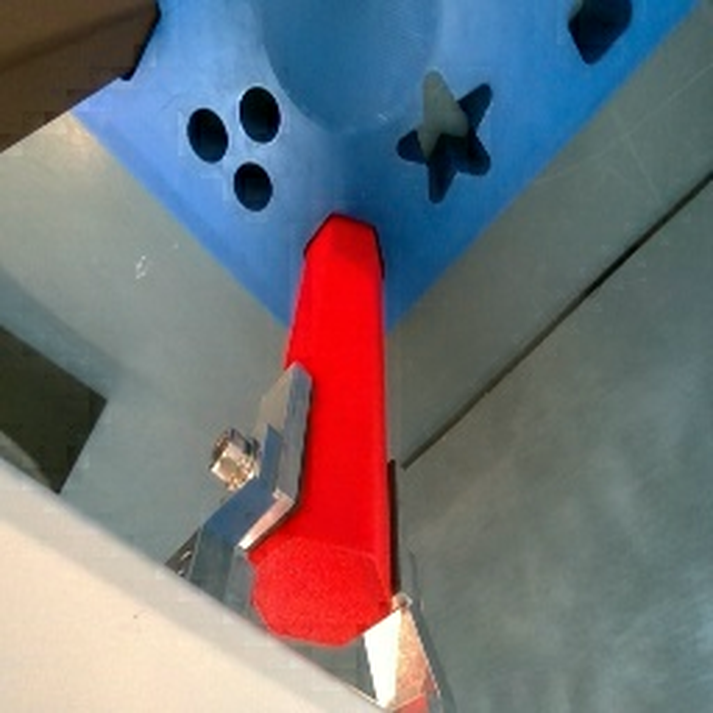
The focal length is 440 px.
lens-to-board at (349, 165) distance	209 millimetres.
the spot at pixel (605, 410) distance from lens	290 millimetres.
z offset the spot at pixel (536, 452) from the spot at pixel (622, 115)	65 millimetres.
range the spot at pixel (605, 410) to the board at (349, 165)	210 millimetres.
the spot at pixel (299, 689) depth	70 millimetres.
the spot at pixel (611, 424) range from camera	287 millimetres.
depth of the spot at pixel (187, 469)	376 millimetres.
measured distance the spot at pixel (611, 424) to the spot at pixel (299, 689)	278 millimetres.
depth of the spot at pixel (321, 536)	122 millimetres.
